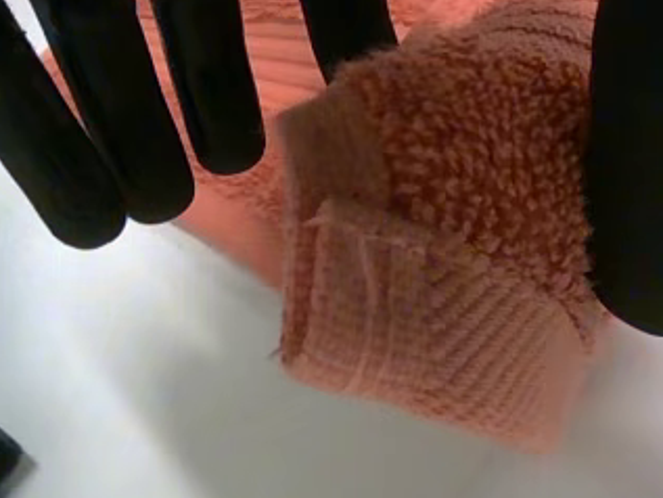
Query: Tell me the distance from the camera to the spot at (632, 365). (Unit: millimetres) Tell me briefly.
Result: Maybe 144mm.
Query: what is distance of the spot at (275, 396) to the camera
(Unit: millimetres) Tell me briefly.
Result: Roughly 188mm from the viewpoint.
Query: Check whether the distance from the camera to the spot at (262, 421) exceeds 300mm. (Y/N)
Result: N
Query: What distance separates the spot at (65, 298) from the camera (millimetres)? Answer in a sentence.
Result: It's about 256mm away.
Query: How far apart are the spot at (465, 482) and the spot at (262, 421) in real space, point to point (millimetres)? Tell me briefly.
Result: Somewhere around 54mm.
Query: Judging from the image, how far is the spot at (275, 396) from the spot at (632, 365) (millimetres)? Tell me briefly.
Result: Estimated: 80mm.
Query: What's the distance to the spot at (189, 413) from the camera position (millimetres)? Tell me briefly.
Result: About 200mm.
